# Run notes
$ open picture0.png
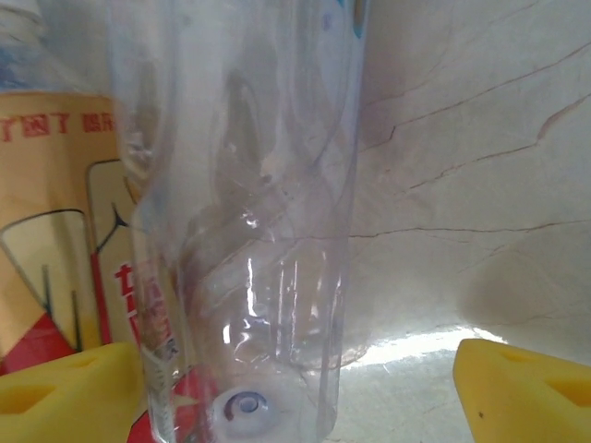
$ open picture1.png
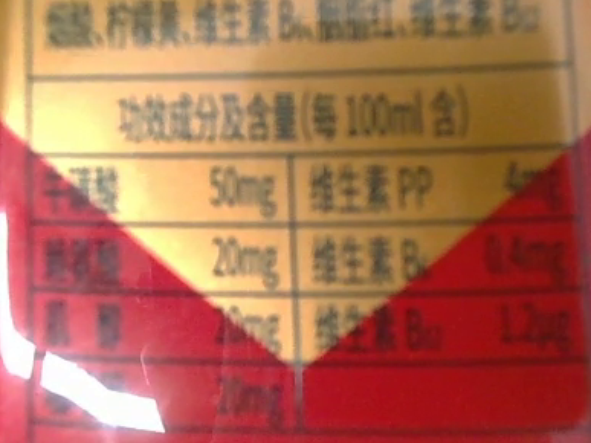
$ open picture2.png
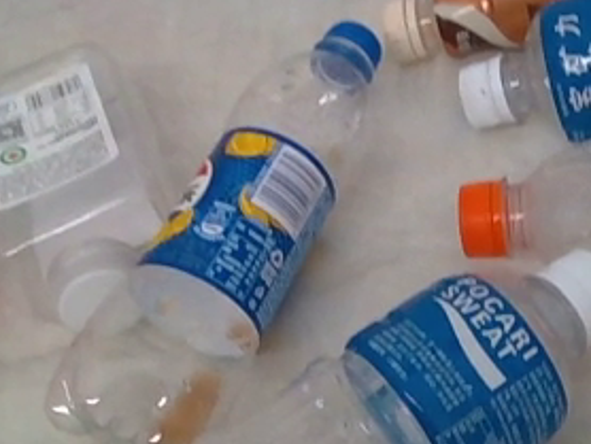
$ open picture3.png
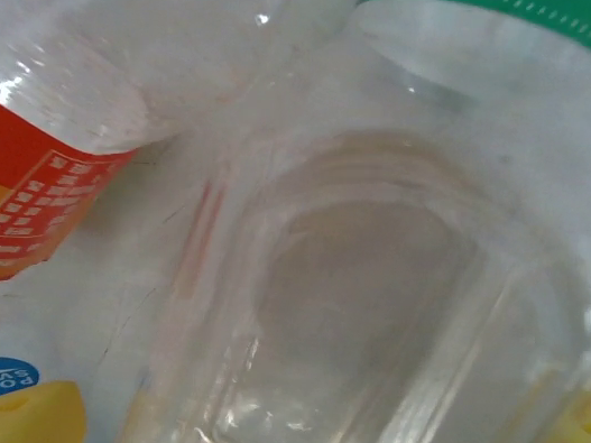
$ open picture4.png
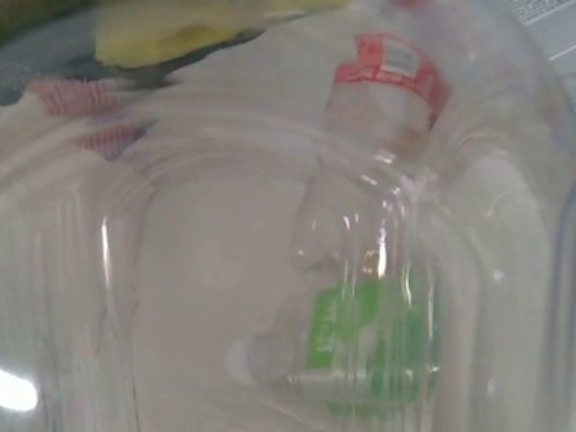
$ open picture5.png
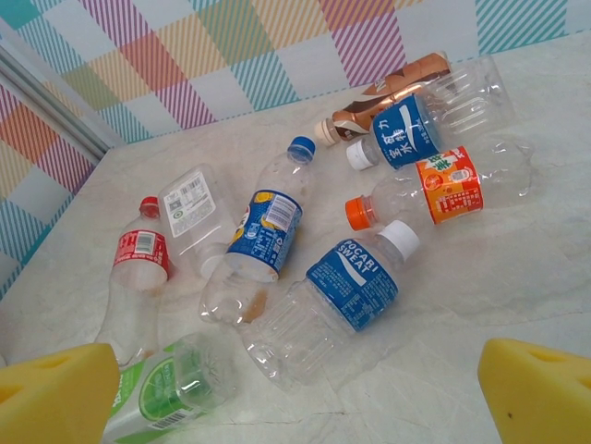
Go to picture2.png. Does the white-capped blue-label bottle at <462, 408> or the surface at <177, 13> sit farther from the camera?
The surface at <177, 13>.
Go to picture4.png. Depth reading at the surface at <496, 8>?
13.0 inches.
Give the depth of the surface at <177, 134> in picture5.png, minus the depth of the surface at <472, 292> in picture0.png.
23.2 inches.
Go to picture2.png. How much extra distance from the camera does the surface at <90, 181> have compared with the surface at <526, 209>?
2.2 inches.
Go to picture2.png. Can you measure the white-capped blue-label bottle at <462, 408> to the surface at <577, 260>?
2.9 inches.
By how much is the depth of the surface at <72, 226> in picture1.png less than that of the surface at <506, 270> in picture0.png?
1.6 inches.
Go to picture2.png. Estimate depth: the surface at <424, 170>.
15.5 inches.
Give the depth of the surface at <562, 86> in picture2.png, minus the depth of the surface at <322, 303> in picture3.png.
9.4 inches.
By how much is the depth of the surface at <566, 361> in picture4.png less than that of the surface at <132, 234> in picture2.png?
3.4 inches.
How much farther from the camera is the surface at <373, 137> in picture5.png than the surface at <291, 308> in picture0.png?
9.7 inches.
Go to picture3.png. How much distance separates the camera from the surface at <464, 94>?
4.0 inches.
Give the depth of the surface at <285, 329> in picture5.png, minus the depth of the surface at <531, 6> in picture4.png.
-1.8 inches.
